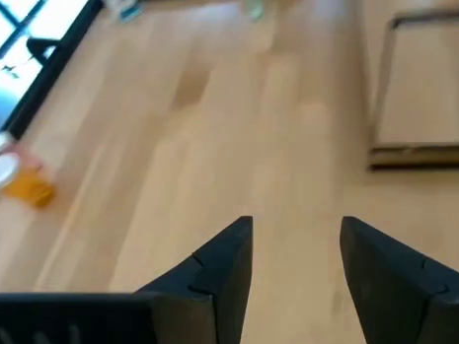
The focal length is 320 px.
The lateral move that lines the hand up with the small bottle at (6, 176) is 30.9 cm left.
The distance from the camera to the small bottle at (6, 176) is 36.0 cm.
